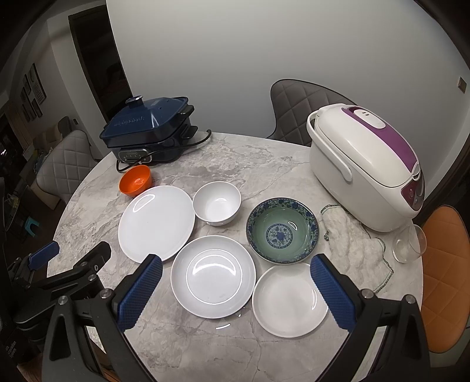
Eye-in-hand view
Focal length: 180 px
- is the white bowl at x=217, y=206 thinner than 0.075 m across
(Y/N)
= N
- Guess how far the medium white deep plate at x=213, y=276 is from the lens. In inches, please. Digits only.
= 13.3
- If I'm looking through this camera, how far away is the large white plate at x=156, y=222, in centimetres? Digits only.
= 41.9
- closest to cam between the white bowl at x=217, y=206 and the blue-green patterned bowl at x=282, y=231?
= blue-green patterned bowl
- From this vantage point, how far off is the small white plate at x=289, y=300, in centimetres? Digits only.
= 29.6
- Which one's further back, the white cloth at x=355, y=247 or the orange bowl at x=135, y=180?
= orange bowl
